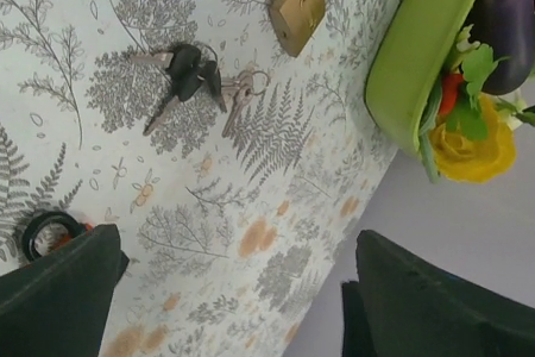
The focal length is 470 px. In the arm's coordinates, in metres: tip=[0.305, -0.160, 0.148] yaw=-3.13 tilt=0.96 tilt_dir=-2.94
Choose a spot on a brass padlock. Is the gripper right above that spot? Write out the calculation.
Brass padlock: pixel (299, 8)
Where the gripper would land: (1, 111)
Error right in the image ≈ 0.219 m
Error up in the image ≈ -0.017 m (measured parallel to the ground, though from here the point appears above the landing spot)
Image right, in the arm's axes = (cos(yaw), sin(yaw)) = (cos(-3.13), sin(-3.13)) = (-1.000, -0.012)
Image up, in the arm's axes = (-sin(yaw), cos(yaw)) = (0.012, -1.000)
Move = error right × image right + error up × image up = 0.219 × (-1.000, -0.012) + (-0.017) × (0.012, -1.000) = (-0.219, 0.014) m
New position = tip + move = (0.305, -0.160) + (-0.219, 0.014) = (0.086, -0.146) m
Distance to move = √((-0.219)² + 0.014²) = 0.219 m
Lined up (within 0.02 m)? 0.219 ≥ 0.02, so no
